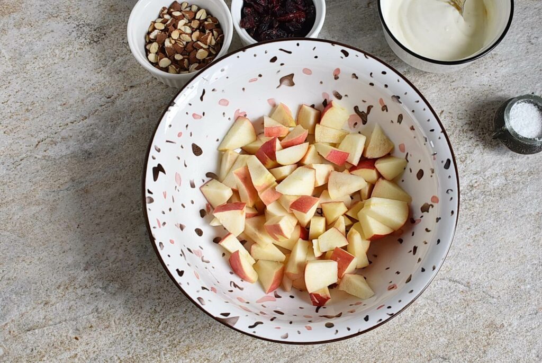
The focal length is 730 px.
**Based on this photo, what's the distance between the chopped apple piece at 387,211 and the pile of diced apple at 306,200 in inches? Leave out the unit.**
2.7

**Based on this photo, what's the distance between the large speckled bowl at 255,99 and point 400,194 in inches? Leave out the unit.**
5.9

**Based on this photo, what's the distance between point 236,147 and point 170,151 in inches? Leave out the unit.**
2.8

**What is the distance between the camera and the large speckled bowl at 255,99 in inches? Leave out the unit.**
25.5

**What's the distance from my viewpoint to the pile of diced apple in inches? Leave out the unit.**
24.0

**Is the chopped apple piece at 387,211 less than 50 inches out from the lens?**
Yes

